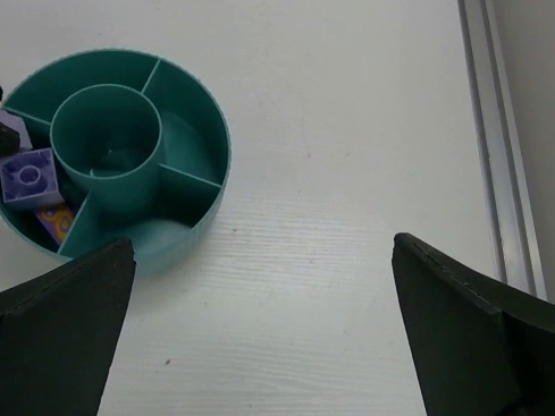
From the camera's view, the lilac brick at (30, 184) is located, with respect to the hand, on the left.
If the robot picked up the lilac brick at (30, 184), it would carry it to the round teal plastic compartment dish at (135, 132) by moving it to the right in the frame.
